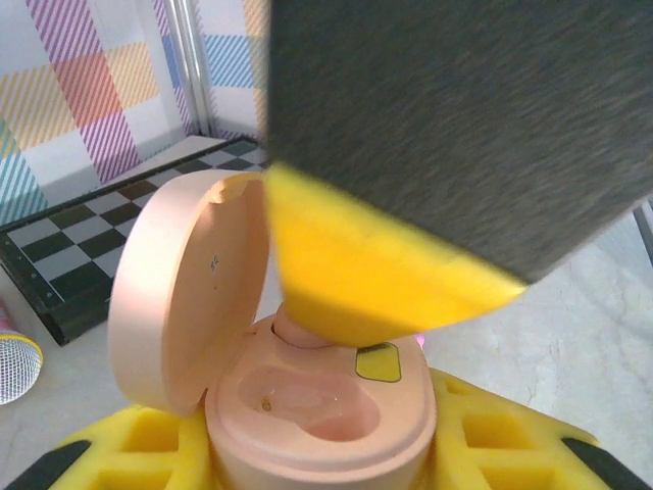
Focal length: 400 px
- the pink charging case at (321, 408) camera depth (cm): 6.5
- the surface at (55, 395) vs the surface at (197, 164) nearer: surface at (55, 395)
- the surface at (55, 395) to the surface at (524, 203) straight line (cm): 36.9
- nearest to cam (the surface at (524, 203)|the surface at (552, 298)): surface at (524, 203)
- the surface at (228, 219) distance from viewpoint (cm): 7.4
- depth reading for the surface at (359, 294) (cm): 5.6
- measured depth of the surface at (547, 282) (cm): 39.3
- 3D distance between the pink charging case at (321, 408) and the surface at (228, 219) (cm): 3.7
